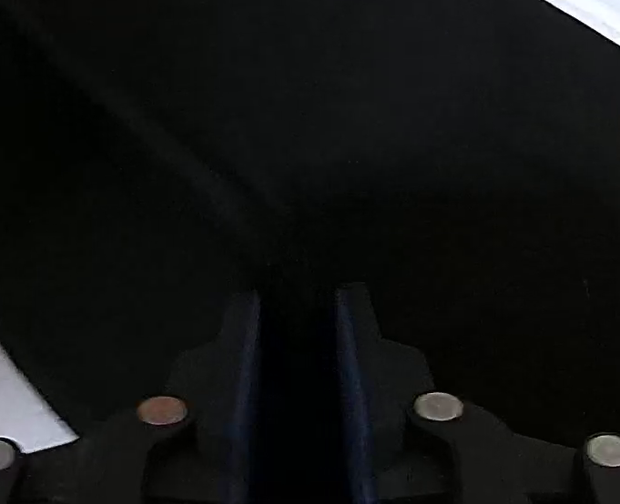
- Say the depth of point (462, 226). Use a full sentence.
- In camera coordinates, point (462, 226) has a depth of 5.8 inches.
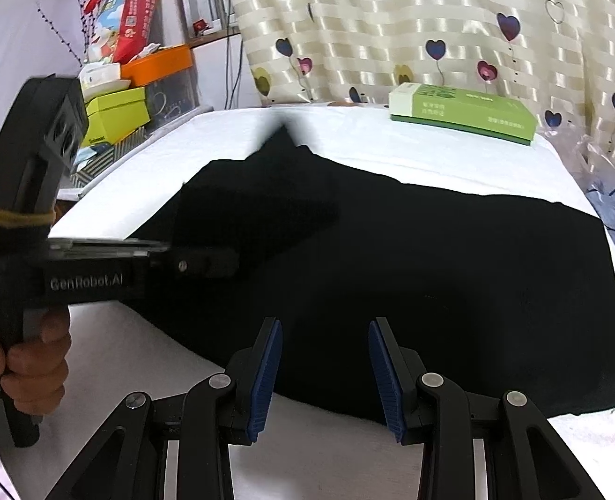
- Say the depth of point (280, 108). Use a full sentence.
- In camera coordinates, point (280, 108) has a depth of 21.0 inches.
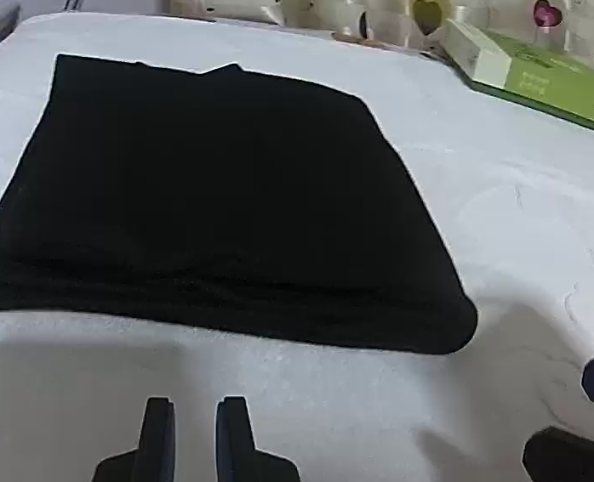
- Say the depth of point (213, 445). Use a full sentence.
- In camera coordinates, point (213, 445) has a depth of 6.5 inches.
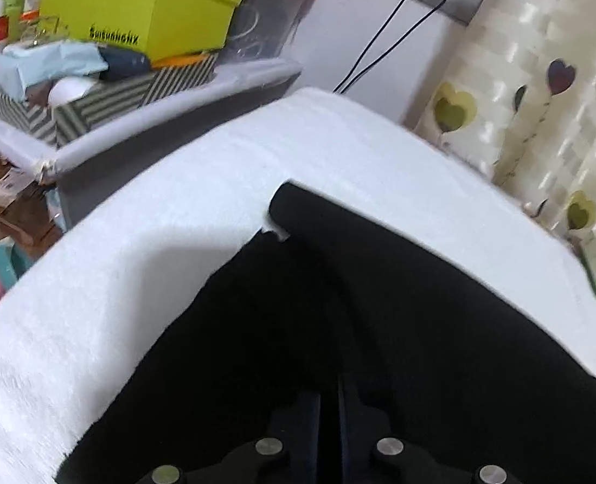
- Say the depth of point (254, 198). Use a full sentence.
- In camera coordinates, point (254, 198) has a depth of 8.3 inches.
